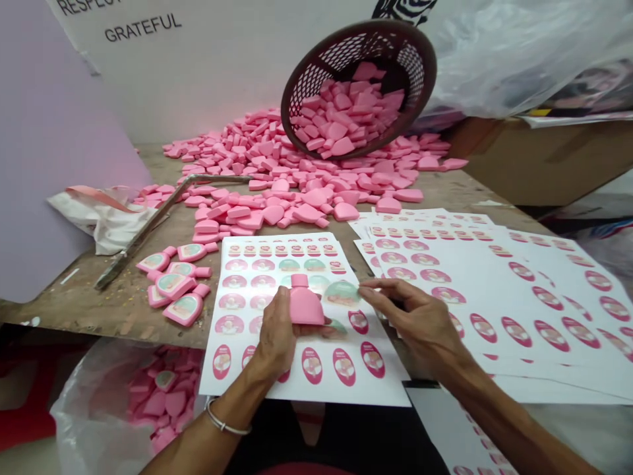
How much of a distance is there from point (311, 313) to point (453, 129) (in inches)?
37.72

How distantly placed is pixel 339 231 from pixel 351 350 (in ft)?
1.065

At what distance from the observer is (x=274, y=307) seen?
0.892 feet

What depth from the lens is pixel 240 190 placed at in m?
0.672

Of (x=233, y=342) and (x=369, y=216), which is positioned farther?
(x=369, y=216)

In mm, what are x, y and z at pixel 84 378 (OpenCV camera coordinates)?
(-424, 362, 272)

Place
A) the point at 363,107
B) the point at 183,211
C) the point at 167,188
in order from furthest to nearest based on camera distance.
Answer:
1. the point at 363,107
2. the point at 167,188
3. the point at 183,211

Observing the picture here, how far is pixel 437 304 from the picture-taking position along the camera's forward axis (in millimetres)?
280

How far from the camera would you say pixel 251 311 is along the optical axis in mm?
321

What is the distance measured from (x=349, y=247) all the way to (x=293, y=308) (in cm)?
25.8

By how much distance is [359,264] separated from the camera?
46.9 cm

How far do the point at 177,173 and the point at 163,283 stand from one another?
2.158 ft

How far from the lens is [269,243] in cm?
44.8

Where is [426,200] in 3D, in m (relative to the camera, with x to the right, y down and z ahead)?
(0.285, -0.138, 0.703)

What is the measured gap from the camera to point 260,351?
23.2 centimetres

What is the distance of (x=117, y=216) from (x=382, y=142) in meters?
0.789

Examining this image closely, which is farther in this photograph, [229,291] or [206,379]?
[229,291]

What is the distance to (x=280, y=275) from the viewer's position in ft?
1.266

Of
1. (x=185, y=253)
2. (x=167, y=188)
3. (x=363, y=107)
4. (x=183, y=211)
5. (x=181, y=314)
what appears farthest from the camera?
(x=363, y=107)

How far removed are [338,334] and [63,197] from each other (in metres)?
0.599

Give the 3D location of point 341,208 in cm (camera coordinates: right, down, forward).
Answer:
(5.7, -10.0, 57.9)

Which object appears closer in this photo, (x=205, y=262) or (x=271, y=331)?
(x=271, y=331)

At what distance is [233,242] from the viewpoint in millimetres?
431
